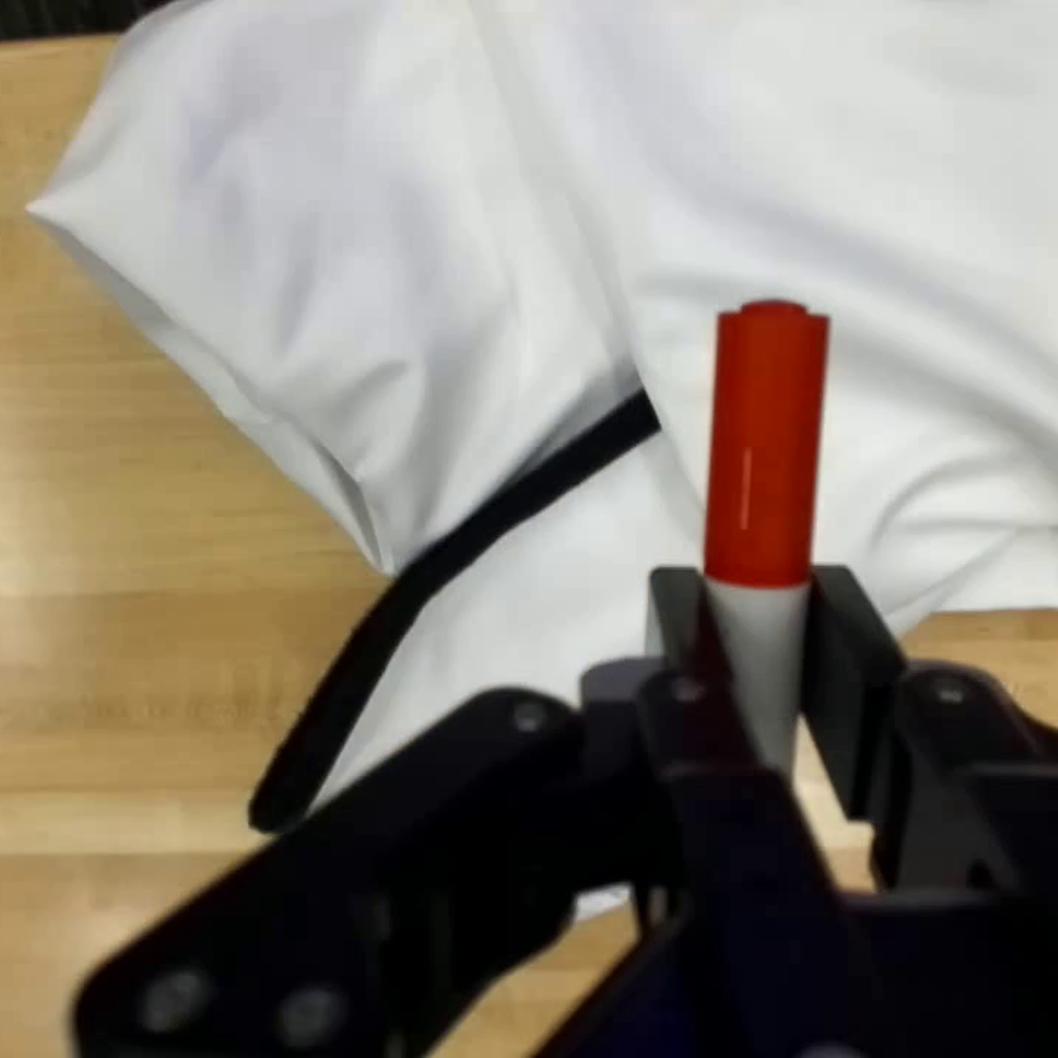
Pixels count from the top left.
Question: Quick one: depth of the red cap located at (772, 335)? Reply in plain English.
Answer: Roughly 6.0 inches from the viewpoint.

Question: What's the distance from my viewpoint to the white cloth located at (425, 210)? Reply in plain English.
Answer: The camera is 12.9 inches from the white cloth located at (425, 210).

Question: The red cap located at (772, 335) width? Reply in plain English.
Answer: I'd estimate 0.6 inches.

